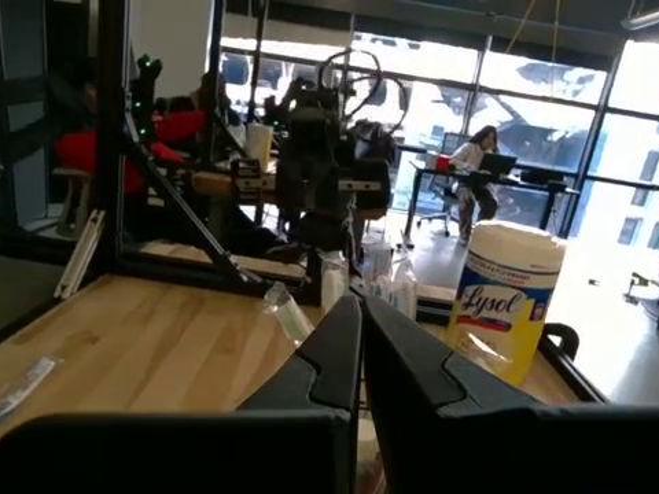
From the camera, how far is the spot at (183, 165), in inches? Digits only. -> 70.6
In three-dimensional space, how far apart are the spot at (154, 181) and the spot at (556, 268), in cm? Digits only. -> 58.0
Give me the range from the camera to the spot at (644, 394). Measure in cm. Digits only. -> 219.1
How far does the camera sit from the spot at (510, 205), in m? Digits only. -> 4.208
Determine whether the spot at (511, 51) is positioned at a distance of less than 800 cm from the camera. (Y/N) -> Y
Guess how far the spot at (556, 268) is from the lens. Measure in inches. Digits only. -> 19.4
